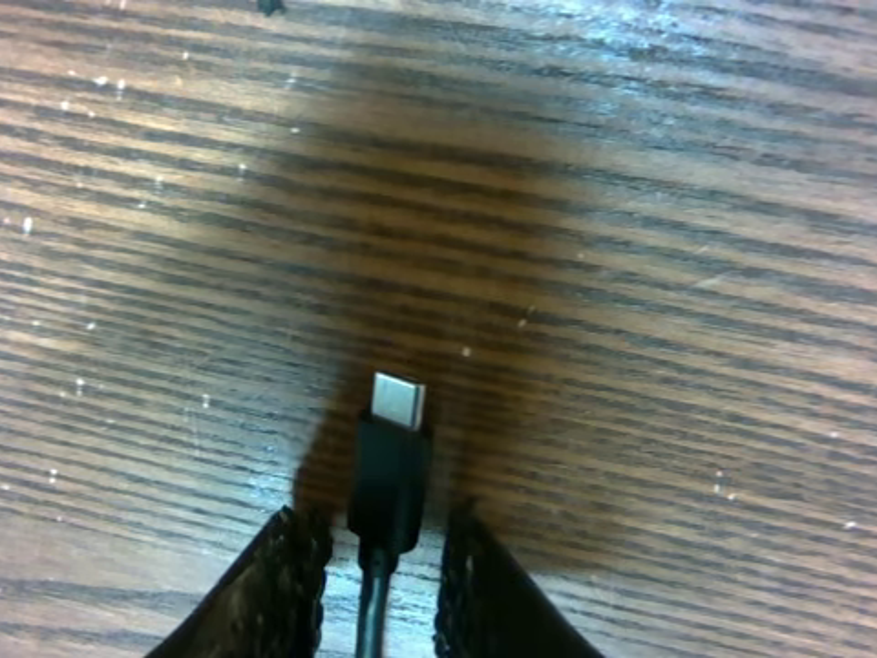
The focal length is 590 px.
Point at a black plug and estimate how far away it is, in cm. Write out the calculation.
Pixel: (391, 463)
Endpoints: (348, 512), (420, 521)
Span in pixels = sqrt((420 - 348)**2 + (521 - 512)**2) = 73 px
Actual span ~ 1.2 cm
Depth = focal length * actual span / span in pixels = 590 * 1.2 / 73 = 9.7 cm
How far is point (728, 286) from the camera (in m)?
0.081
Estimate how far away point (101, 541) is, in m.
0.107
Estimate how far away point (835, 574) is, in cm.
9.0
